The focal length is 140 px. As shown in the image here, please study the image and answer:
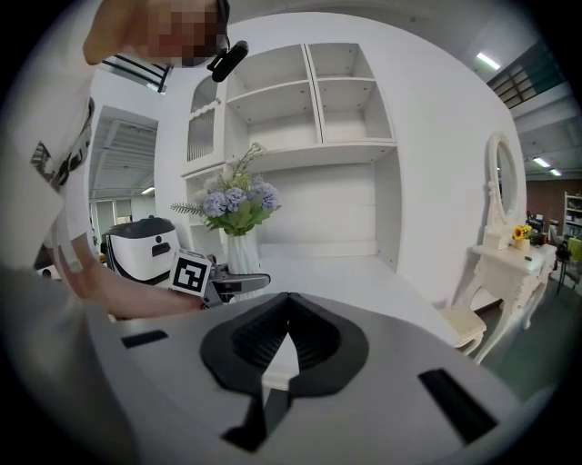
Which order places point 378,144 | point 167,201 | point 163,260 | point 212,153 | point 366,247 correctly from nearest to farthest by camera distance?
1. point 378,144
2. point 212,153
3. point 366,247
4. point 163,260
5. point 167,201

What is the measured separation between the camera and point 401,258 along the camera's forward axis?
0.474 meters

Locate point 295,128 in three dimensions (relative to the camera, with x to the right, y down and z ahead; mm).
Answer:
(26, -561, 656)

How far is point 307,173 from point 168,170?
1.405 metres

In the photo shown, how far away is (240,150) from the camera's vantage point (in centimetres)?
64.7

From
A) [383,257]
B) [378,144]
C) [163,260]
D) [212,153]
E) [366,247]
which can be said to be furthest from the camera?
[163,260]

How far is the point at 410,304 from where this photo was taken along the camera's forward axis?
0.941ft

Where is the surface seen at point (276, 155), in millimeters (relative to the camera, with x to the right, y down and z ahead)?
(-58, -322, 550)

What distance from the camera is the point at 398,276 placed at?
0.446m

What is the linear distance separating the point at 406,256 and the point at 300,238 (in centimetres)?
53.7

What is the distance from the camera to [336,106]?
57.0cm

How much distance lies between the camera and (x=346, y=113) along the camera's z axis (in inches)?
23.25

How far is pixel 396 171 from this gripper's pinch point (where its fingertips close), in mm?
611

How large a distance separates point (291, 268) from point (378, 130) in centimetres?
73.6

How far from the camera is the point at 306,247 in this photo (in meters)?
0.764

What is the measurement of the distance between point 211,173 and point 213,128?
0.219 m

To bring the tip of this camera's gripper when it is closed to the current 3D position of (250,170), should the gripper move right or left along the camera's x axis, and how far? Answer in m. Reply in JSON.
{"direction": "left", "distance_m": 0.216}

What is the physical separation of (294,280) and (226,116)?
81.5 cm

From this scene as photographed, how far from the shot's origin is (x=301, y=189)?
734 mm

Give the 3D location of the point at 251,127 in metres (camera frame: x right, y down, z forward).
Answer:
(-0.236, -0.623, 0.704)

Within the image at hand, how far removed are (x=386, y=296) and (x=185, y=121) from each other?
1.196 m

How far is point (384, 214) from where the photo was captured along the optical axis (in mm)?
570

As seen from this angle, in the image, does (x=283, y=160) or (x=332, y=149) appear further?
(x=283, y=160)

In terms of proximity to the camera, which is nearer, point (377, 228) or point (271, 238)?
point (377, 228)

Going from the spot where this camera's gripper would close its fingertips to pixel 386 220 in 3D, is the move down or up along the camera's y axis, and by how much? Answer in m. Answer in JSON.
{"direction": "up", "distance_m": 0.098}

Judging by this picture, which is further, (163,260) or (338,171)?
(163,260)

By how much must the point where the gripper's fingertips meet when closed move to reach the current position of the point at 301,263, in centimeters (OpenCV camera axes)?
(6.2, 11.4, 56.4)
